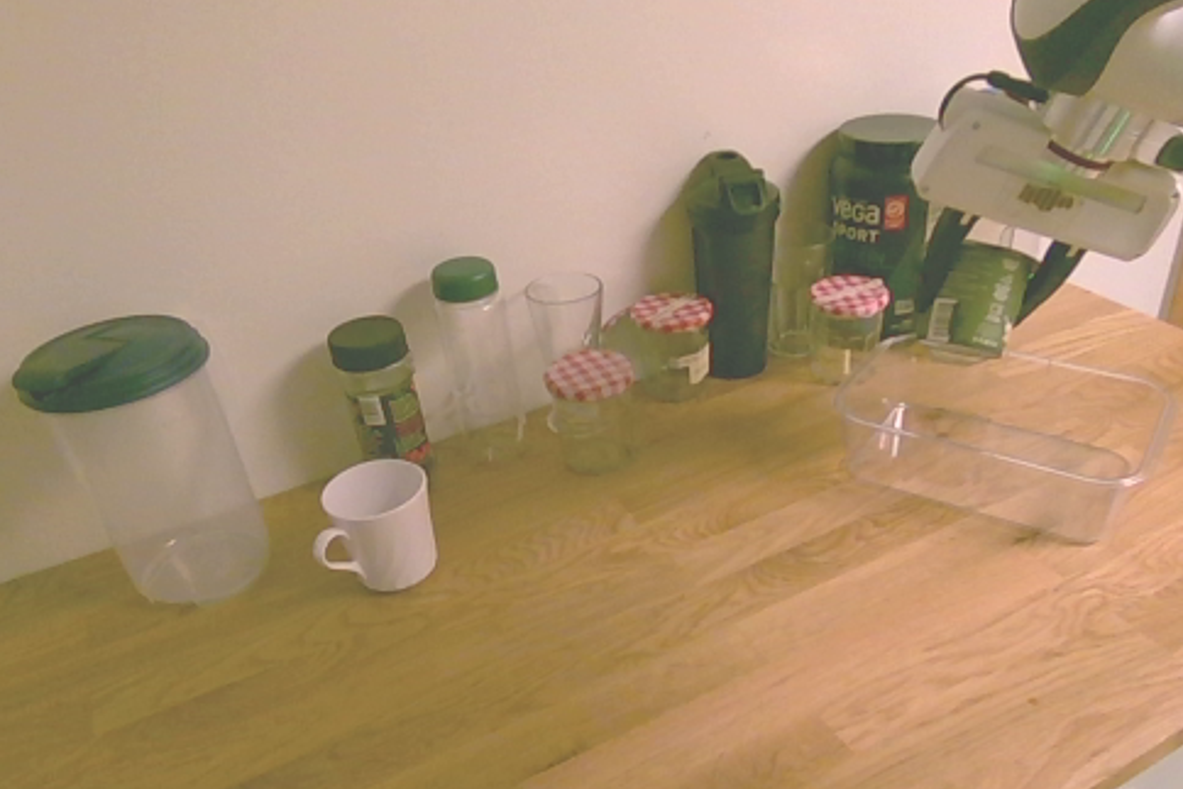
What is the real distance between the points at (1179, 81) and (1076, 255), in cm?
22.8
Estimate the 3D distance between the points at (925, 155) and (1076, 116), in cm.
10.4
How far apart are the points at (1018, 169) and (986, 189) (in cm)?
2.5
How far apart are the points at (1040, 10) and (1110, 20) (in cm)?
4.5
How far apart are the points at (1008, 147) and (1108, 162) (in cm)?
7.1
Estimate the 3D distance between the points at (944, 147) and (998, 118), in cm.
3.9
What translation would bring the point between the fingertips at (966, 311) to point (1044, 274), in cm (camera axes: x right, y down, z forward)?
4.9, -2.1, -4.2
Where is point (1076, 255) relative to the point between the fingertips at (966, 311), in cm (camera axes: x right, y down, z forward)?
6.9, -3.3, -5.6
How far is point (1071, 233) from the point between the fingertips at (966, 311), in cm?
10.5
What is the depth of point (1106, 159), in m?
0.683
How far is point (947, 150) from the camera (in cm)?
68.9
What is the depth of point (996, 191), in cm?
71.1
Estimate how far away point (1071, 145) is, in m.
0.675
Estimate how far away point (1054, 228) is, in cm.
73.2
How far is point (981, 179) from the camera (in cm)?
70.5
